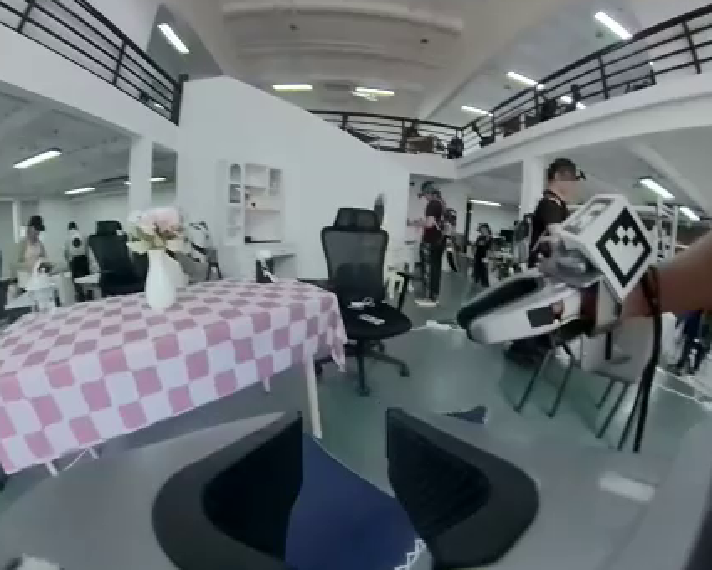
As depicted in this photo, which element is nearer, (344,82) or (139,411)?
(139,411)

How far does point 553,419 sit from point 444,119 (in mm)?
7044

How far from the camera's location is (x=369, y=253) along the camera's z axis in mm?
1885

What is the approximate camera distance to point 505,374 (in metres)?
1.690

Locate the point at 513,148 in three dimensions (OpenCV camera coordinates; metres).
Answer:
(2.881, -2.497, 3.905)

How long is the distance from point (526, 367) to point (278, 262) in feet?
11.524

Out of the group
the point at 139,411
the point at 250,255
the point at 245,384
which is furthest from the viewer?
the point at 250,255

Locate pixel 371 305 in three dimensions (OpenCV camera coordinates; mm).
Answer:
(110, 153, 1838)

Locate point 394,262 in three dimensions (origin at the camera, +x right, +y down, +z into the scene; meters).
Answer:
(0.564, -0.333, 3.664)

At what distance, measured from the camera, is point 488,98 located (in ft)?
15.878

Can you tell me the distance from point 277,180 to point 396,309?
3021 millimetres

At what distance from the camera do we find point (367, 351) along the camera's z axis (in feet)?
5.965

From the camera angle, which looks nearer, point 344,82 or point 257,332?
point 257,332

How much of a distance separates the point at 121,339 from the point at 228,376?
32.2 centimetres

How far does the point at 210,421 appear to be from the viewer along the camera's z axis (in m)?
1.150

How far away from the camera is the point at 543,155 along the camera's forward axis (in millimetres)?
3249

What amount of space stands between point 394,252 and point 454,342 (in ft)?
5.795

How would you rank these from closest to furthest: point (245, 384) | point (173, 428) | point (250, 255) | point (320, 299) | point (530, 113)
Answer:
point (245, 384), point (320, 299), point (173, 428), point (250, 255), point (530, 113)

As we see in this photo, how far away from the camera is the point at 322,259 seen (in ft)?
13.100

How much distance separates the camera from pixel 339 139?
3.810m

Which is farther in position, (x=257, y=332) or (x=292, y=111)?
(x=292, y=111)

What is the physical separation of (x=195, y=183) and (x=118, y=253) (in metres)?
1.792

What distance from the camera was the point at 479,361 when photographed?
6.247 ft
